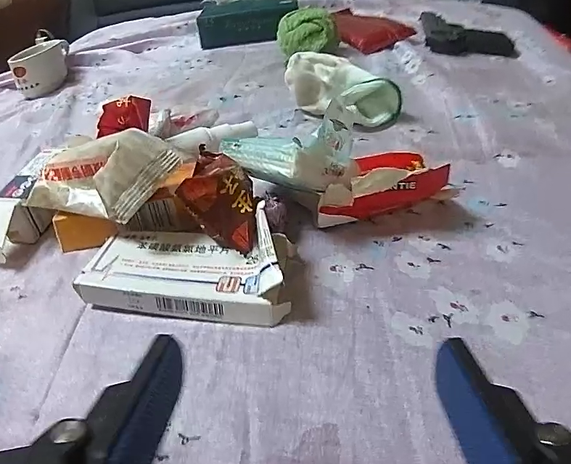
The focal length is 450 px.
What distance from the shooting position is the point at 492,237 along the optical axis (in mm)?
245

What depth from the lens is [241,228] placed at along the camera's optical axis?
0.234 m

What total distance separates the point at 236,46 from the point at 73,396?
519 mm

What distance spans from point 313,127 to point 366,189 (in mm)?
146

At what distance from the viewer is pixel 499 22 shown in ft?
1.943

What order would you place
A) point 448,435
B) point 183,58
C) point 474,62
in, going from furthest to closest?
1. point 183,58
2. point 474,62
3. point 448,435

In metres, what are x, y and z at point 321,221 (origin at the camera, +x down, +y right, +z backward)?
(-0.006, 0.021, -0.261)

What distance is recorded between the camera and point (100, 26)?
1.654 meters

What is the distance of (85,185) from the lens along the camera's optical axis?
0.252m

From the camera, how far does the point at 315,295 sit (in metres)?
0.229

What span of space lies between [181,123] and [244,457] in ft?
0.873

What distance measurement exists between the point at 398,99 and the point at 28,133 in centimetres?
40.4

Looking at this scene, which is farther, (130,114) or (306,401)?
(130,114)

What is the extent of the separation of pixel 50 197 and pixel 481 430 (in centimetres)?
27.3

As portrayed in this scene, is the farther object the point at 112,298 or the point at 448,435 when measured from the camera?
the point at 112,298

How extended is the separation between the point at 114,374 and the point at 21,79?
0.525m

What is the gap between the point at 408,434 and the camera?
0.535ft

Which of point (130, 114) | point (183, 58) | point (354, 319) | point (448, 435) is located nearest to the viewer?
point (448, 435)

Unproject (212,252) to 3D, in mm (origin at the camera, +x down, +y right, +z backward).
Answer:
(11, -40, -243)

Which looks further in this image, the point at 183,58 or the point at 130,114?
the point at 183,58

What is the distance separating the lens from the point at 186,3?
61.31 inches

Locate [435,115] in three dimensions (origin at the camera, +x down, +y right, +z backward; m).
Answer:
(-0.102, 0.131, -0.366)

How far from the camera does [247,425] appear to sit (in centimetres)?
17.5
